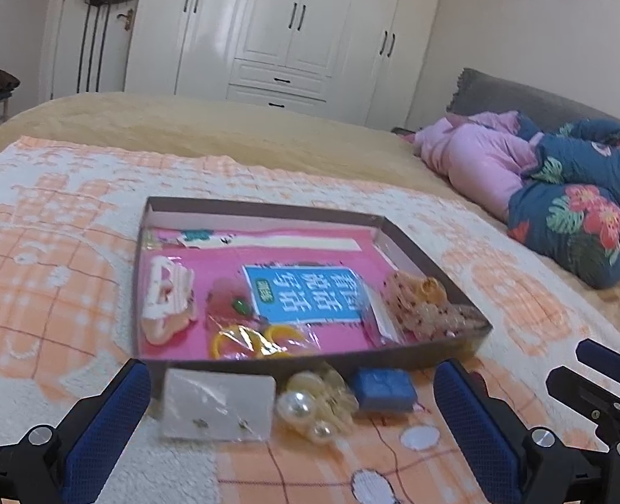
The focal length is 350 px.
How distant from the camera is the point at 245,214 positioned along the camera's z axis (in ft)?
1.288

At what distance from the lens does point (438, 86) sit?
98.66 inches

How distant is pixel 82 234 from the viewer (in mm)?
305

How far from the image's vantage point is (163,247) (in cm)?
33.0

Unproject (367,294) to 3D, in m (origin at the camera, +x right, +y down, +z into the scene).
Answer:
(0.053, 0.038, 0.316)

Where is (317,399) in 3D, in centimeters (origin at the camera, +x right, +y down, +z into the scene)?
(0.5, 8.3, 18.5)

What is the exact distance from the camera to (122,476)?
0.132m

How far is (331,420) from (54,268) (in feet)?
0.853

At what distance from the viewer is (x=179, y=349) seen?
0.742 feet

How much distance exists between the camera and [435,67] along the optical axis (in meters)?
2.514

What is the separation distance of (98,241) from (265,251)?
0.178 meters

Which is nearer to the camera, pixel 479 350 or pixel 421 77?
pixel 479 350

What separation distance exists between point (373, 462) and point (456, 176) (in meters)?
0.968

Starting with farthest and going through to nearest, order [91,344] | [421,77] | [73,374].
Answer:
1. [421,77]
2. [91,344]
3. [73,374]

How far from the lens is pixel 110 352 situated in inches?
8.10

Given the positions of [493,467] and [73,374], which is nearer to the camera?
[493,467]

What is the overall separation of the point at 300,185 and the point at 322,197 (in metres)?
0.050

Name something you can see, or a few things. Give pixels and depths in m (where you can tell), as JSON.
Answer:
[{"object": "shallow dark cardboard tray", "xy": [426, 354], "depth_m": 0.259}, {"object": "blue printed card", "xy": [307, 296], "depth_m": 0.321}, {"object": "small blue box", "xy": [384, 389], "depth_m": 0.217}, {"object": "clear sleeve", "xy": [217, 406]}]
